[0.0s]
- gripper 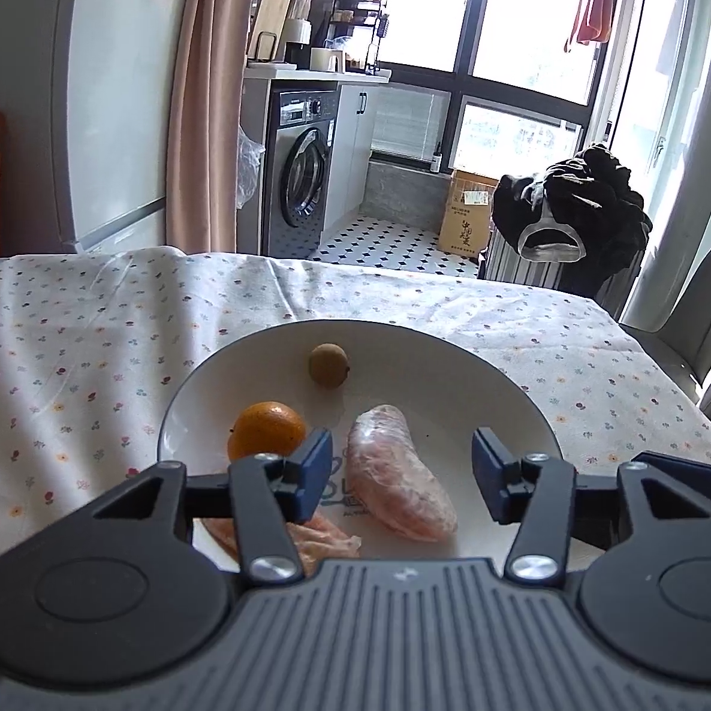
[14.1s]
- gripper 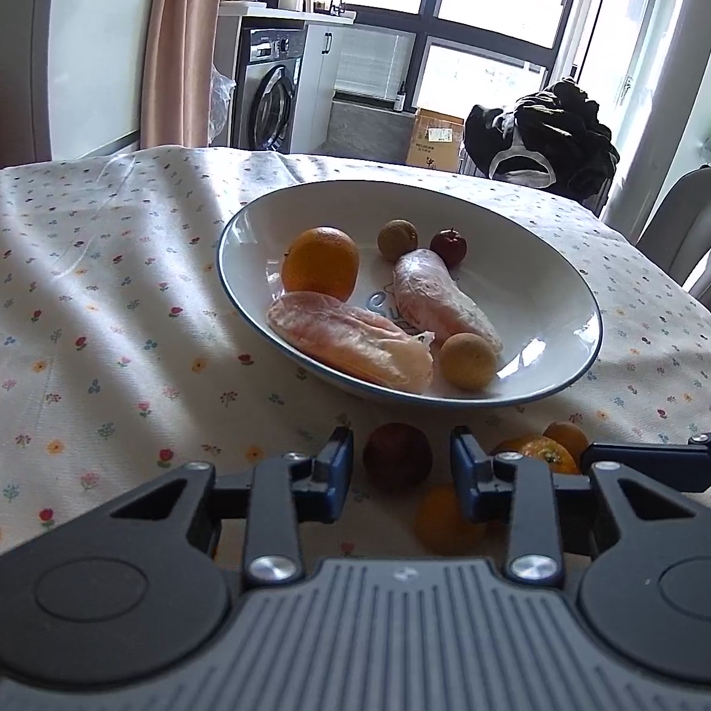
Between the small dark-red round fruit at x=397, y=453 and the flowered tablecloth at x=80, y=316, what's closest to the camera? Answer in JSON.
{"value": "small dark-red round fruit"}
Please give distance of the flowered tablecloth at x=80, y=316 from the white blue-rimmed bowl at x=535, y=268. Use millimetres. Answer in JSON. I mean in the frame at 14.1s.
{"value_mm": 271}
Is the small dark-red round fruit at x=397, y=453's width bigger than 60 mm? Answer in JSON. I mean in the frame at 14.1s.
{"value": false}
